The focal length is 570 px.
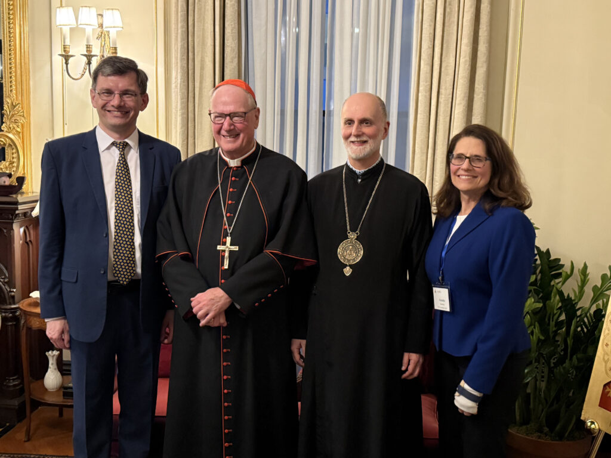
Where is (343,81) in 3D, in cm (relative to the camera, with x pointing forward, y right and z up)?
(402, 27, 103)

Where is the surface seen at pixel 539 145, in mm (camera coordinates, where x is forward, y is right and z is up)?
(3625, 1478, 527)

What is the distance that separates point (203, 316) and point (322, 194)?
0.70 meters

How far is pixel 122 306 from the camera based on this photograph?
2.35 meters

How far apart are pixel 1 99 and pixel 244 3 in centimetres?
180

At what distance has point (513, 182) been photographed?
2.02 m

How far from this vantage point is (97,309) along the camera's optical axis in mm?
2270

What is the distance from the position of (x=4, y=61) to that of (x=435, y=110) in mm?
2943

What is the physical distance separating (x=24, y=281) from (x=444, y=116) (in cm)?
290

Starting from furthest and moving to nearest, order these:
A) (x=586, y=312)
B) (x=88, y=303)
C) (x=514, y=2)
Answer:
1. (x=514, y=2)
2. (x=586, y=312)
3. (x=88, y=303)

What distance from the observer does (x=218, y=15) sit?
3891 mm

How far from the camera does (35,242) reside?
12.2 feet

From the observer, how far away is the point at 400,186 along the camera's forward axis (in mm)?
2330

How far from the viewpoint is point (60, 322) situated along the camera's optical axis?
234 cm

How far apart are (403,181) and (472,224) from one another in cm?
41

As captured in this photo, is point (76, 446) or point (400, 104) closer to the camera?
point (76, 446)

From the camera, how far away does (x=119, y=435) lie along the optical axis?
2447mm

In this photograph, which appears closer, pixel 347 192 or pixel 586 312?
pixel 347 192

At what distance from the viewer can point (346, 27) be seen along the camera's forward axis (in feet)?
13.0

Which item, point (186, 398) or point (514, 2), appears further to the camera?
point (514, 2)

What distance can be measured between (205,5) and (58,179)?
210 centimetres

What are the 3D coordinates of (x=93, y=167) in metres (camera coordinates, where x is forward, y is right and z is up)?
(2.29, -0.85, 0.25)

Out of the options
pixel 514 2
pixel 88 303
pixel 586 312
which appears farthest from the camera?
pixel 514 2
